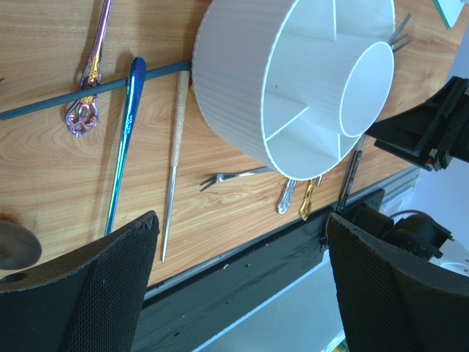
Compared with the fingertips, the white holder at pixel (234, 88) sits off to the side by 5 mm left.
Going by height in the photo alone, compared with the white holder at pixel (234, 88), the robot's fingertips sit lower.
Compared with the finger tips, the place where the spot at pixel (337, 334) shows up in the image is lower.
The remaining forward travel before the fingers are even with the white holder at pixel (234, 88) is 89 mm.
